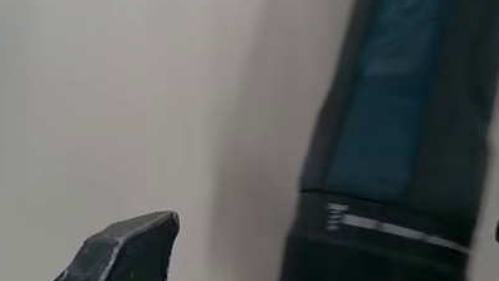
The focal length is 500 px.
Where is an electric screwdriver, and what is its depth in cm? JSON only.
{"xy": [378, 240], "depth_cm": 8.8}
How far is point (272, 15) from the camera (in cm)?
13.6
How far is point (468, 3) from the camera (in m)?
0.097
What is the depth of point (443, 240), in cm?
8.8
